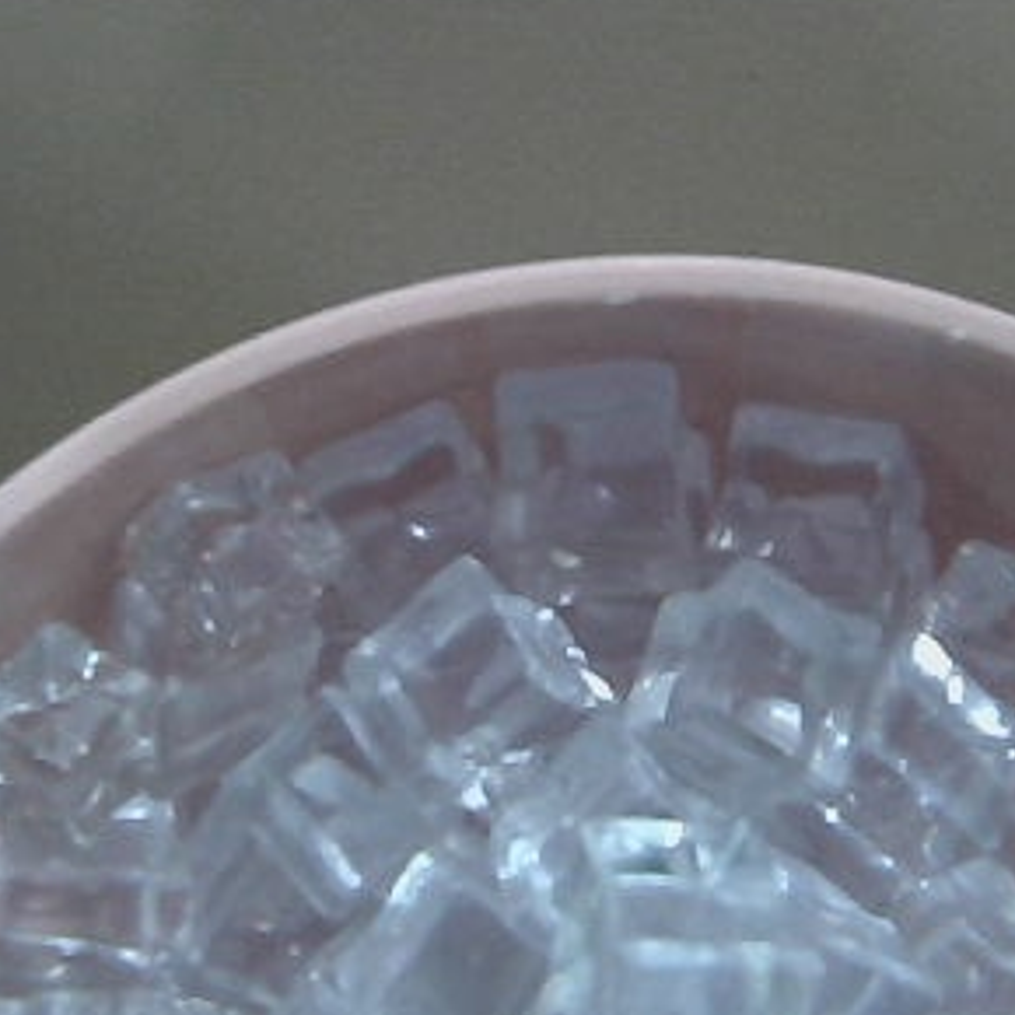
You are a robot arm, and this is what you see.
How broad is the ice at (x=820, y=502)? I need it in mm.
26mm
